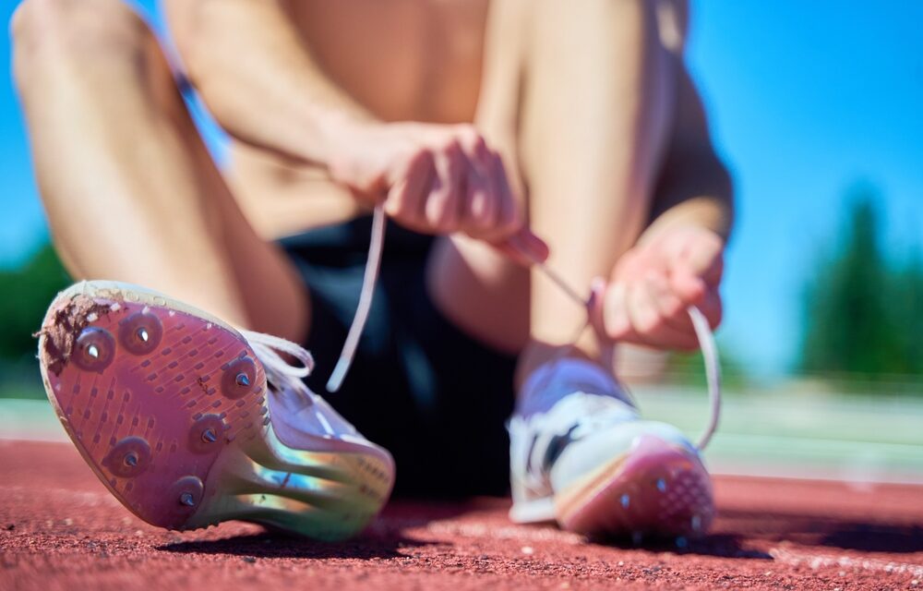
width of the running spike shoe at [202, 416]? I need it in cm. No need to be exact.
Maybe 10 centimeters.
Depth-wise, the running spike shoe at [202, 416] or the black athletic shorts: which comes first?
The running spike shoe is closer to the camera.
